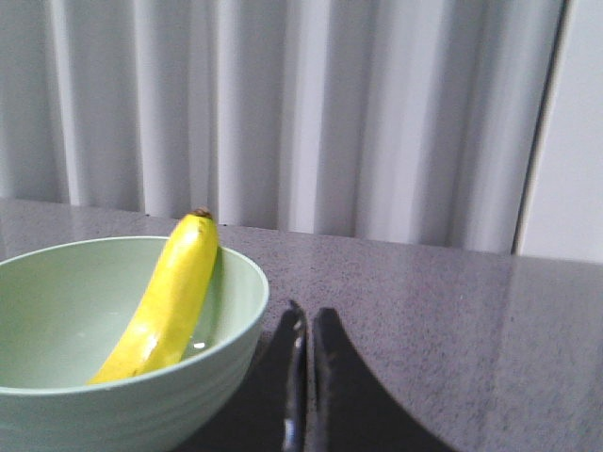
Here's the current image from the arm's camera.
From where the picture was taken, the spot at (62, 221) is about 0.72 metres away.
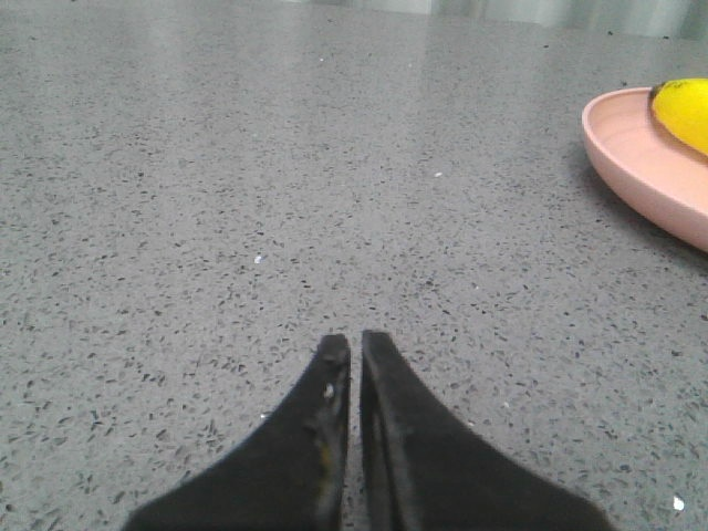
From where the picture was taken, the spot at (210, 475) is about 0.06 metres away.
